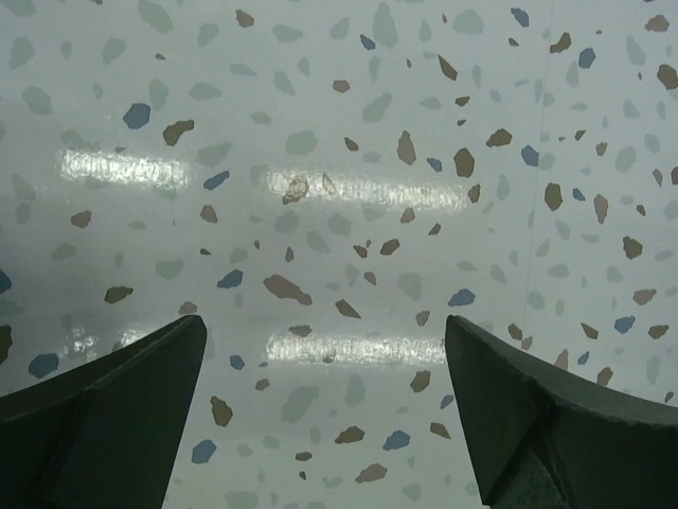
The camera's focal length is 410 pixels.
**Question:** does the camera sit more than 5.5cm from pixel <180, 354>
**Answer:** Yes

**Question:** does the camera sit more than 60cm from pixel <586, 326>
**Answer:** No

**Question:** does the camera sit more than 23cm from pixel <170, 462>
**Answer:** No

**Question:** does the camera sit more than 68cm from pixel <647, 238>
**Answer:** No

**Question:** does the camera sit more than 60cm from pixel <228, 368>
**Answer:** No

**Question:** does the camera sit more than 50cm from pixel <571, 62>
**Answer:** No

